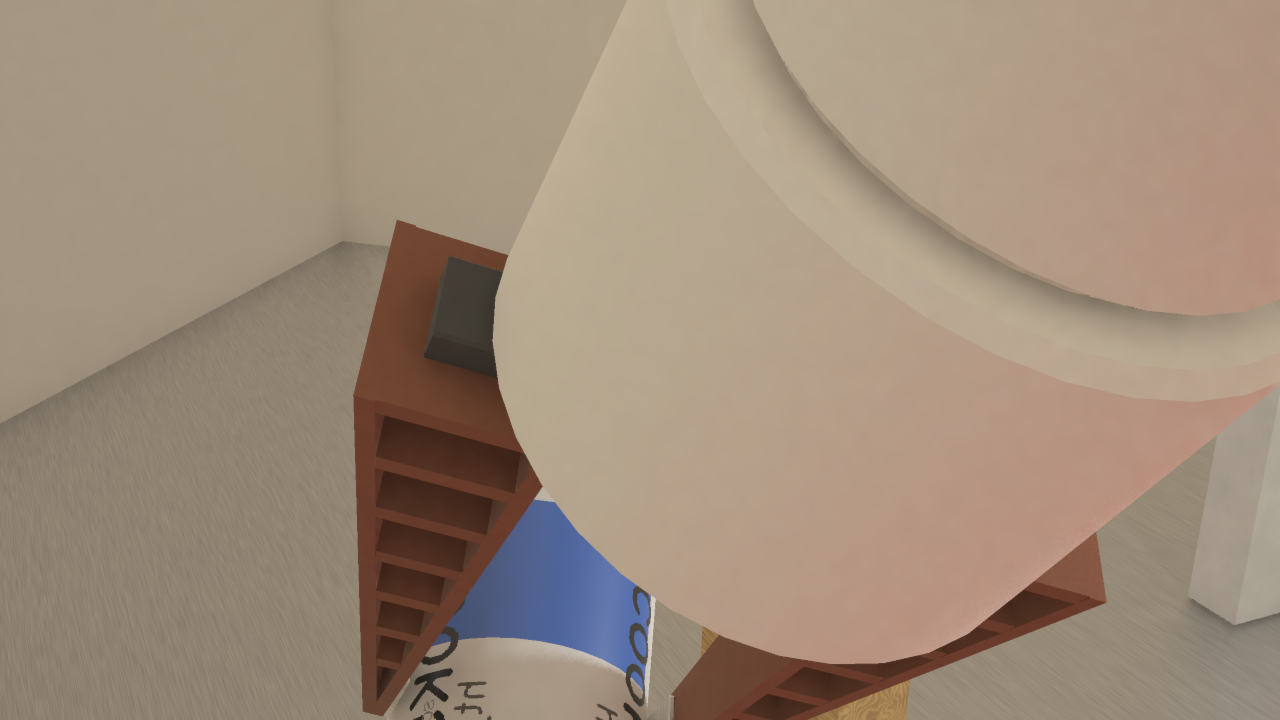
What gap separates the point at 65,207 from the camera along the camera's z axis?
9.912 ft

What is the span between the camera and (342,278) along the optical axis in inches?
153.31

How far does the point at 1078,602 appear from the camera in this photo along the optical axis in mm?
209

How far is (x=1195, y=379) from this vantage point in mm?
132

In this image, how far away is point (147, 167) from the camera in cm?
327.9

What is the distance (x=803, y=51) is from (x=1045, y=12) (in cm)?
2.5

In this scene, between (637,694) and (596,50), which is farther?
(596,50)

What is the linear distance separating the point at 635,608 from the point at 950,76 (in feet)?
0.63

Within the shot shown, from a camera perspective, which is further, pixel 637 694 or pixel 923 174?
pixel 637 694

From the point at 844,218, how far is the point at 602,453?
48 mm

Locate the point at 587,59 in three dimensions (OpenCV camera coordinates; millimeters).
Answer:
(-141, -807, 3843)

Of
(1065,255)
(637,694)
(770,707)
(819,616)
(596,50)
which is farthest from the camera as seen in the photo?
(596,50)

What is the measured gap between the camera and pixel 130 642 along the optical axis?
2152 mm

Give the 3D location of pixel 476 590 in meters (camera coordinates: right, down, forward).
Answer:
(-0.032, 0.046, 0.283)

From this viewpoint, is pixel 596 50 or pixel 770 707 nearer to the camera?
pixel 770 707

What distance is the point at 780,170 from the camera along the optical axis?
0.13 metres

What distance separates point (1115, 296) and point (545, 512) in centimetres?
18.0

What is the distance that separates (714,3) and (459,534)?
101 mm

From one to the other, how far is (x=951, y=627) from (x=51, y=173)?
10.141 feet

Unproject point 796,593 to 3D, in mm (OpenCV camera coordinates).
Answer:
(18, 26, 161)

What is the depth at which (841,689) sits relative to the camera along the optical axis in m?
0.25

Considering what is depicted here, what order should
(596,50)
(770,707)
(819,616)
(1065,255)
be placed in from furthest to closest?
(596,50) → (770,707) → (819,616) → (1065,255)

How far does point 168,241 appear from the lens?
339.4 cm
